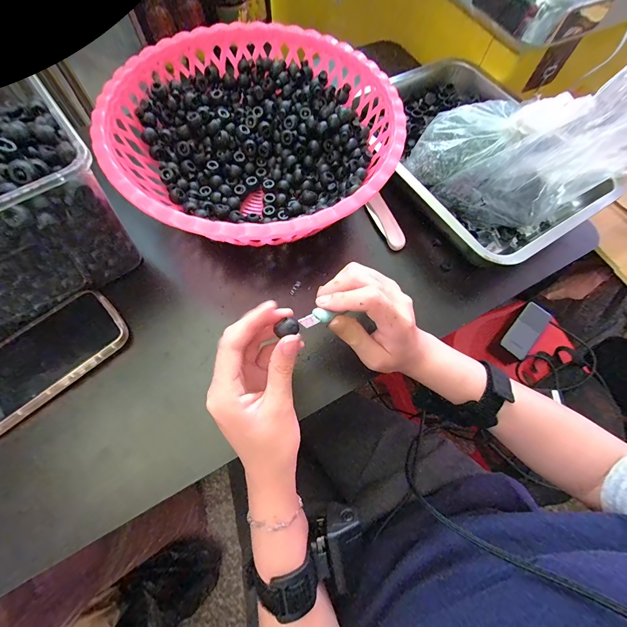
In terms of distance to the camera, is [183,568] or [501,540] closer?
[501,540]

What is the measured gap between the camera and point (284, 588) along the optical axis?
229 mm

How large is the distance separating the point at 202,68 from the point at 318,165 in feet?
0.62

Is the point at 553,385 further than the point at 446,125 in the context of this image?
Yes

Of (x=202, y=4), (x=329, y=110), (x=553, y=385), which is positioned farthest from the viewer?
(x=202, y=4)

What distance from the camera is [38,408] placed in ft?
0.92

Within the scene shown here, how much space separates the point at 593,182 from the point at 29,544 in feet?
2.16

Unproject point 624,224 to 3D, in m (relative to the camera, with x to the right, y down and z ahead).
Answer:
(0.704, -0.202, 0.680)

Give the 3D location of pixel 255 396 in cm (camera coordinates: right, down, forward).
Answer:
(-4.2, 6.0, 21.8)

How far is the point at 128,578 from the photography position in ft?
2.33

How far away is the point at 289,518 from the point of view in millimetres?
230

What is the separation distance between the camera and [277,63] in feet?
1.23

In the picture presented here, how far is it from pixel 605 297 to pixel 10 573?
178.8cm

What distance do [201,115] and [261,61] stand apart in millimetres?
109

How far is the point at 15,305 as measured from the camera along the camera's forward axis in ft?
0.94

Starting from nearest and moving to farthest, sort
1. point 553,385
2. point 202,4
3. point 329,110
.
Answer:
1. point 329,110
2. point 553,385
3. point 202,4

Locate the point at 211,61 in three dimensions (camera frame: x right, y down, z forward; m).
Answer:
(-0.127, -0.316, 0.377)

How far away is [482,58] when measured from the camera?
46.1cm

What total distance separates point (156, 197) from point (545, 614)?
0.46 meters

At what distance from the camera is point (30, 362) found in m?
0.36

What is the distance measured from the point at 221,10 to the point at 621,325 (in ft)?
7.25

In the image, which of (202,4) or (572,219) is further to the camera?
(202,4)

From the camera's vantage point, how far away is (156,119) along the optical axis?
0.34 m
